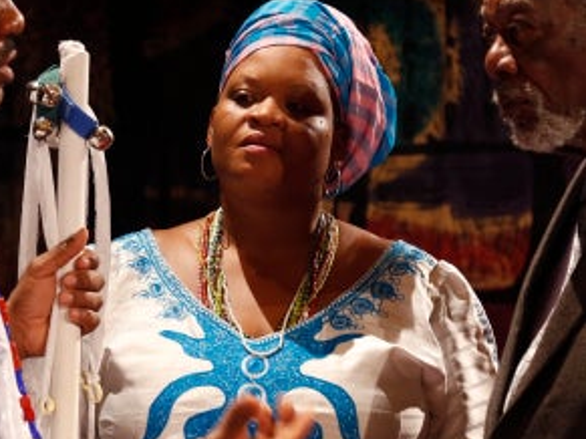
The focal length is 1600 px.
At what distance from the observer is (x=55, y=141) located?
2043mm

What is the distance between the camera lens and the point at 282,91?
249 centimetres

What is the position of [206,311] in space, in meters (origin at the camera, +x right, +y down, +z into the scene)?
(-0.13, 0.14, 2.48)

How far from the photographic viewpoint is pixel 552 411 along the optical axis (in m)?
1.95

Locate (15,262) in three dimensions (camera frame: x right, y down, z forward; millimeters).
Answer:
(-875, 136, 5050)

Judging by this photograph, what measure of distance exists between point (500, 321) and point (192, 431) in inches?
108

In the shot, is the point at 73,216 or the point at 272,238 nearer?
the point at 73,216

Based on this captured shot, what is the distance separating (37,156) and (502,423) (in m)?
0.69

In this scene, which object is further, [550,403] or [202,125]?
[202,125]

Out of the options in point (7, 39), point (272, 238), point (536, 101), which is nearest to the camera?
point (7, 39)

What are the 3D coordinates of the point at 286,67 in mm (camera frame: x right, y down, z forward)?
(-9, -237, 2497)

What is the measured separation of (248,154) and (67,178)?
0.46 meters

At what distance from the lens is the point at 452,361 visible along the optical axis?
8.20 feet

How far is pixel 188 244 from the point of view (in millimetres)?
2596

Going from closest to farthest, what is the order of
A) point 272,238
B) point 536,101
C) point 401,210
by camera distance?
point 536,101, point 272,238, point 401,210

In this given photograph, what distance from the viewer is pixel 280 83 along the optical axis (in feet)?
8.16

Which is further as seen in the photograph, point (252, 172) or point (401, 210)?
point (401, 210)

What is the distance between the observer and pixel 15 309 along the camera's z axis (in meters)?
2.11

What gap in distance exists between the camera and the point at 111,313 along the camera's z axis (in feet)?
8.20

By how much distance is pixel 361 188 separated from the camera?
493 centimetres

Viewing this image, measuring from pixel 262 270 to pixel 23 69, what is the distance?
2650 mm

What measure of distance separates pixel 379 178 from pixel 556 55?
2.84 m

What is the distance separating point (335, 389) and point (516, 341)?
35cm
